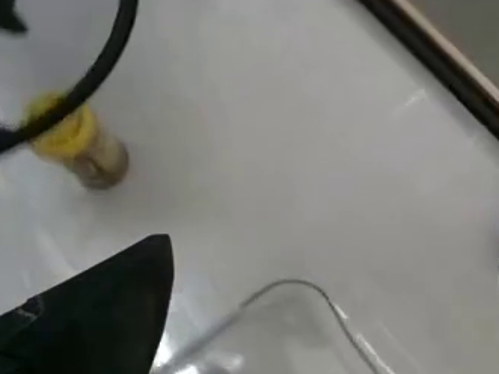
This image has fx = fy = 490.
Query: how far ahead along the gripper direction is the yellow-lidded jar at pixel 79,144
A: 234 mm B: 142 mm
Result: A: 234 mm
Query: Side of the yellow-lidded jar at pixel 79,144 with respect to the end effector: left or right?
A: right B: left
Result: B: left
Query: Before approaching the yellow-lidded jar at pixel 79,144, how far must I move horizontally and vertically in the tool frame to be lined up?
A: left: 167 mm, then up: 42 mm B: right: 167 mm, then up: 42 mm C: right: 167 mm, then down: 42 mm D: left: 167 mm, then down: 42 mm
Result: D: left: 167 mm, then down: 42 mm
